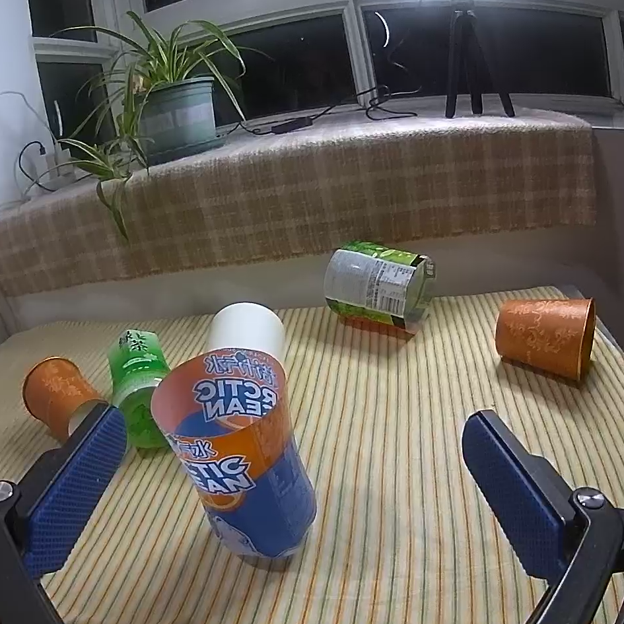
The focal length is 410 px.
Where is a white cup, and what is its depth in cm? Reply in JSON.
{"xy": [242, 325], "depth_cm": 34.4}
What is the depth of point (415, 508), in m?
0.229
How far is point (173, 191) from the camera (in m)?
0.473
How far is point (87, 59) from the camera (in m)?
0.909
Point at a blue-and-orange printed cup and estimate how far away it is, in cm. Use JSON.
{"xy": [220, 409], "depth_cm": 18.9}
